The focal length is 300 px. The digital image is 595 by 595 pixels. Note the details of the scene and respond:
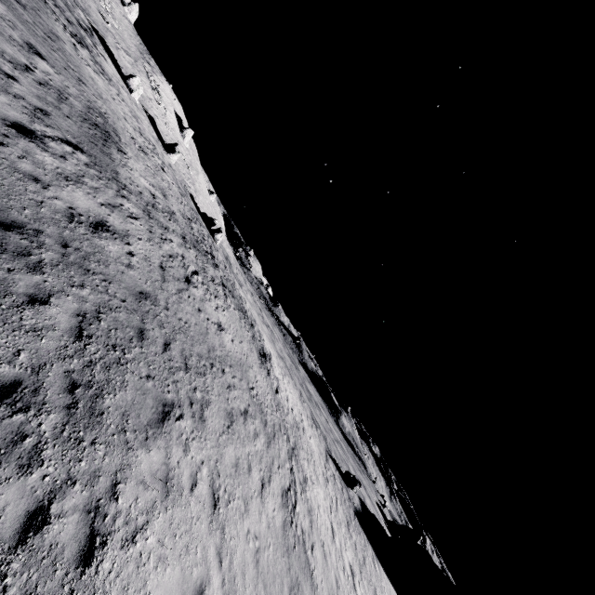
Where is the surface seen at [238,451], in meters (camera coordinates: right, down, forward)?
(-2.24, 5.83, 11.27)

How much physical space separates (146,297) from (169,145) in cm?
4273

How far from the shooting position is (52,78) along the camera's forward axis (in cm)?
1216

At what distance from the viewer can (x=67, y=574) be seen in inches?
173

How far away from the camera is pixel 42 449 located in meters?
4.90

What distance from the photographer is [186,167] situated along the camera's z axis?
58375 mm

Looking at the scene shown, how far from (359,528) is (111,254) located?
32.0 metres

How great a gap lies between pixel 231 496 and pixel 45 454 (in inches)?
247

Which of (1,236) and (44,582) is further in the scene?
(1,236)

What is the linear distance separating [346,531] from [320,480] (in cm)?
479

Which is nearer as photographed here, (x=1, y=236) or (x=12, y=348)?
(x=12, y=348)

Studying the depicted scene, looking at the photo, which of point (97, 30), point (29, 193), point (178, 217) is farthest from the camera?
point (97, 30)

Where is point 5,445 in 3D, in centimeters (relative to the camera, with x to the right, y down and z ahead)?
(-439, 223, 446)

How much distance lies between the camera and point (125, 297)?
30.1 feet

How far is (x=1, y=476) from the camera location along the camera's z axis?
13.9 ft

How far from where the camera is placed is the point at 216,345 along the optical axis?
46.9ft

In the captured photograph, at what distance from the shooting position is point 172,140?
53812 mm

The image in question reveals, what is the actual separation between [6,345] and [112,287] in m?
3.84

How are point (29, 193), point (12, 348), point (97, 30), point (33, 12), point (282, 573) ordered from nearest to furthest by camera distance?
point (12, 348) → point (29, 193) → point (282, 573) → point (33, 12) → point (97, 30)

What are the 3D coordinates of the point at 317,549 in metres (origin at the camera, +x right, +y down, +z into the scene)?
(1.00, 12.62, 14.88)

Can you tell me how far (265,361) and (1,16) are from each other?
863 inches

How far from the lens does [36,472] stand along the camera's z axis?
4.66 metres

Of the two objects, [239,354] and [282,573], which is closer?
[282,573]
